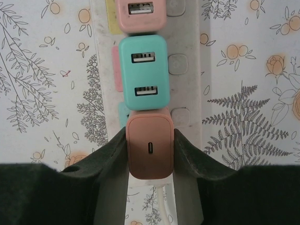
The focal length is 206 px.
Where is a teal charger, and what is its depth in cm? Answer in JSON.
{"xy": [142, 72], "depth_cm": 11.2}
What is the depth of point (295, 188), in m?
0.03
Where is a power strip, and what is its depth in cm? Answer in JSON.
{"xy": [189, 33], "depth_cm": 15.0}
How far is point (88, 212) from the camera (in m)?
0.06
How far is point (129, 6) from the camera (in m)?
0.10
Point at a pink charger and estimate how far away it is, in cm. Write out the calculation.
Location: (139, 4)
Endpoints: (116, 7), (165, 5)
Size in the image = sqrt((165 - 116)^2 + (7 - 5)^2) = 49 px
True size: about 2.5 cm
Depth = focal length * true size / size in the image = 206 * 2.5 / 49 = 10.5 cm
